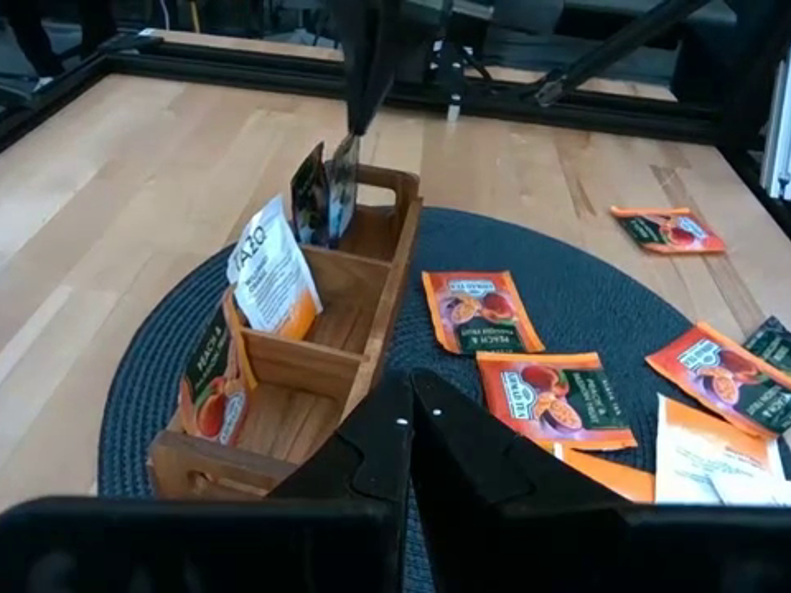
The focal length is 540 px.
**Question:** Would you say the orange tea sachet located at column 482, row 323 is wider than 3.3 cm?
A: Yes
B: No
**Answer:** A

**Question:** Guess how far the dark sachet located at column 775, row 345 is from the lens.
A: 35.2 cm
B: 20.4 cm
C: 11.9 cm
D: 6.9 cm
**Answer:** A

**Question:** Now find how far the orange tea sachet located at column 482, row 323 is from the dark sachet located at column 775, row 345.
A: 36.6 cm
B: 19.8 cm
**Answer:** B

